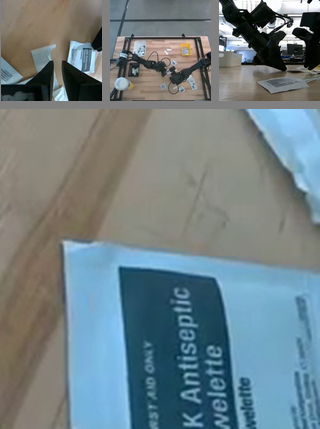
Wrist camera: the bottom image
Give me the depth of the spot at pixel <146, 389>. Looks like 10.3 cm.
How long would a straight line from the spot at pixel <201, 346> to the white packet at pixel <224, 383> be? About 0.7 cm, straight-line.
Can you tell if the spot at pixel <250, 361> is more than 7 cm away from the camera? Yes
